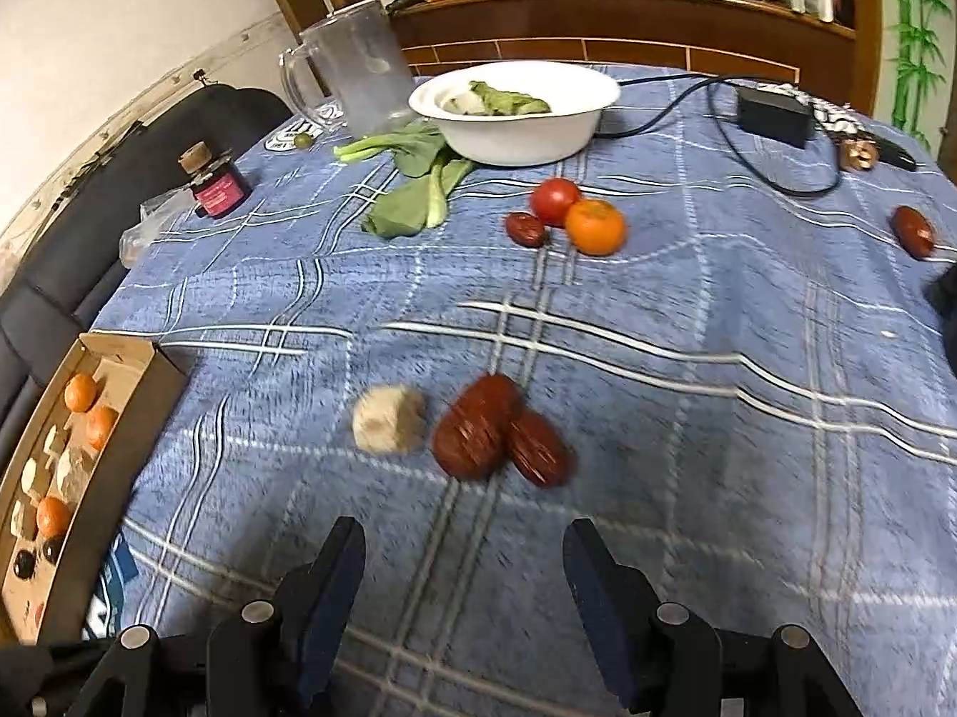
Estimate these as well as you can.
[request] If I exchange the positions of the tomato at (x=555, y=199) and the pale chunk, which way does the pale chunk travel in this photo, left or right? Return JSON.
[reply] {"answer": "right"}
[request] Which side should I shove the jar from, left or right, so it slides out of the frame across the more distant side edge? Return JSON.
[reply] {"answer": "left"}
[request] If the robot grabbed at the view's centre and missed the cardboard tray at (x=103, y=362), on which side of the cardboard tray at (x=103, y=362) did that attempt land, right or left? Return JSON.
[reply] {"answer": "right"}
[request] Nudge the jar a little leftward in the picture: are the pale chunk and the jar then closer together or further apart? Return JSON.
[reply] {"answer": "further apart"}
